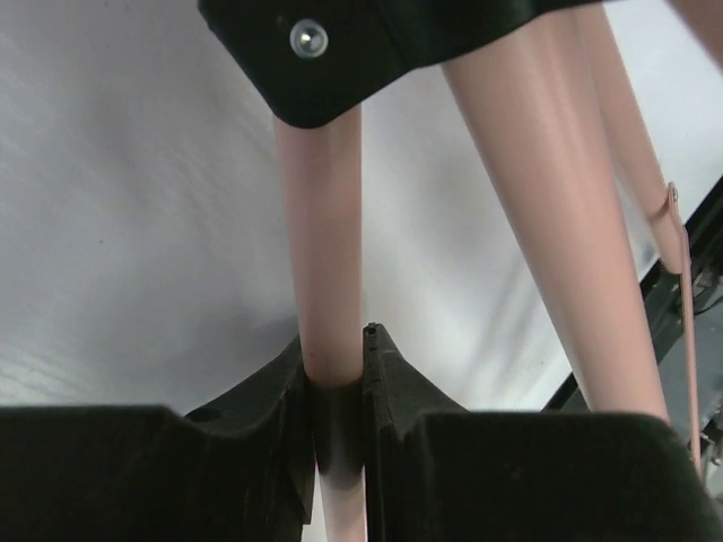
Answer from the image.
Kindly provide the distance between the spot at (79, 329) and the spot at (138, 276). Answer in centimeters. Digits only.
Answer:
1.8
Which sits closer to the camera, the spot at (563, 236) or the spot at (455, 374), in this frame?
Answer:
spot at (563, 236)
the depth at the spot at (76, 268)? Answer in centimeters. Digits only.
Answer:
9.9
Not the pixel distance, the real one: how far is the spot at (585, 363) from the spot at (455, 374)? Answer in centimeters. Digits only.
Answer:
11.0
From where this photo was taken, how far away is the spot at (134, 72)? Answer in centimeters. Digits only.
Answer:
9.1
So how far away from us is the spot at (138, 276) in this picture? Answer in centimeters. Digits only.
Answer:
10.8
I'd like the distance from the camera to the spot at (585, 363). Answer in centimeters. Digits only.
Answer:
10.4
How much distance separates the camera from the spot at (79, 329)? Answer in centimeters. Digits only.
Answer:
10.5
